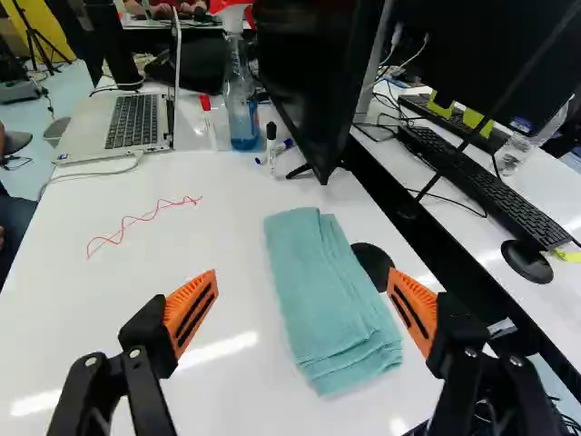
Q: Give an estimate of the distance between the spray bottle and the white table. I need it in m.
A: 0.195 meters
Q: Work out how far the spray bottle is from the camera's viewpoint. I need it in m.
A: 0.447 meters
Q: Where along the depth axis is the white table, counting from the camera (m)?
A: 0.421 meters
